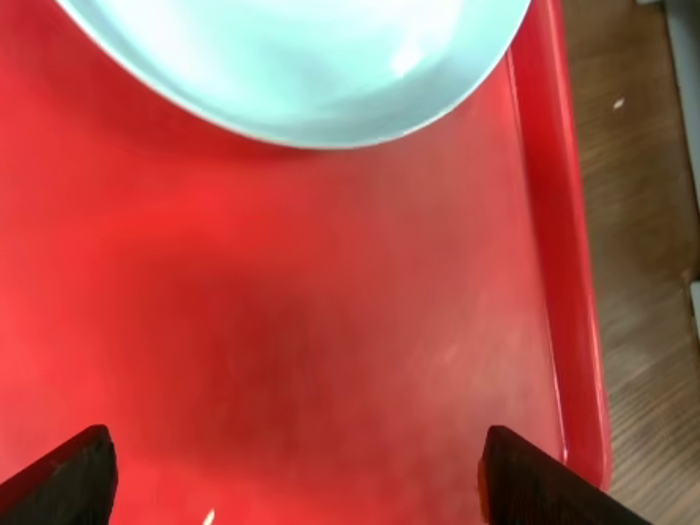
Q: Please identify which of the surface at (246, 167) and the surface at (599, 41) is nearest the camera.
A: The surface at (246, 167)
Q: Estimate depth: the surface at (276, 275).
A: 0.178 m
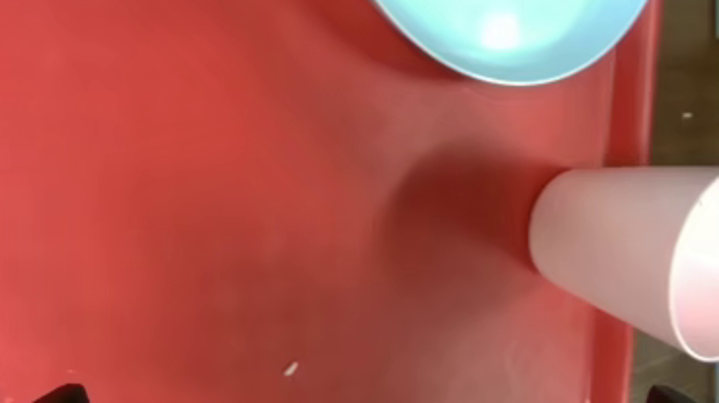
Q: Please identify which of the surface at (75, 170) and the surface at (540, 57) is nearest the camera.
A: The surface at (75, 170)
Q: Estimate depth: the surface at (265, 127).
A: 0.229 m
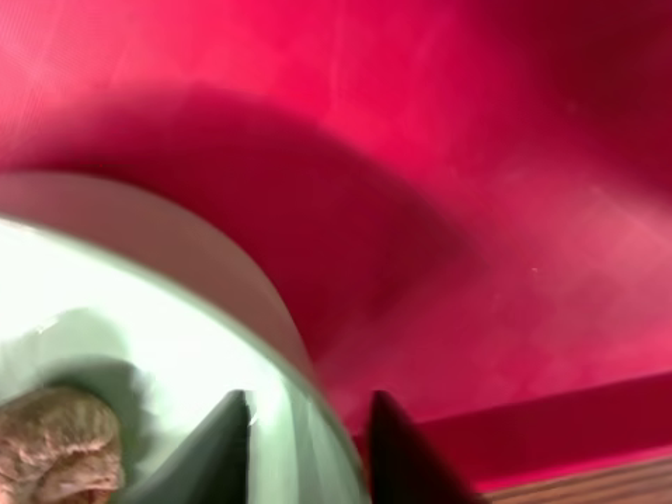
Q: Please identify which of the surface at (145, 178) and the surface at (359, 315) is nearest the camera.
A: The surface at (145, 178)
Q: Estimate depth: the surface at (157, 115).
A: 0.086 m
